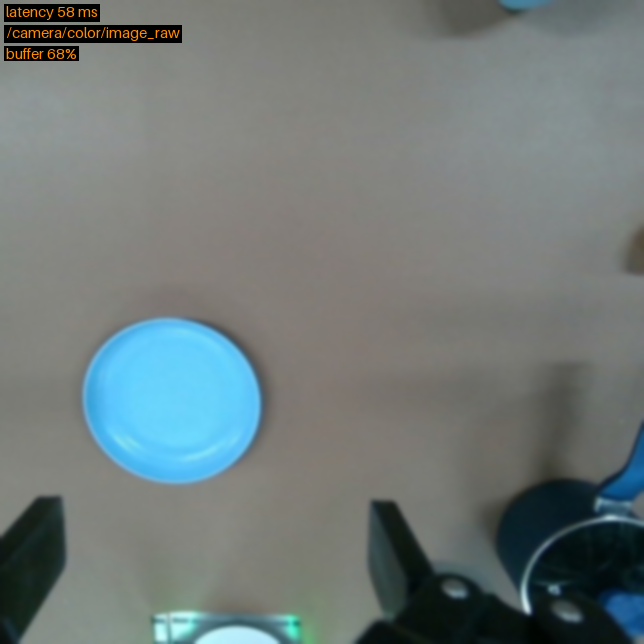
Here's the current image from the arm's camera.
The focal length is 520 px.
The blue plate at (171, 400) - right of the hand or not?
no
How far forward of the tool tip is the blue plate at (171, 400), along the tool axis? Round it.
17 inches
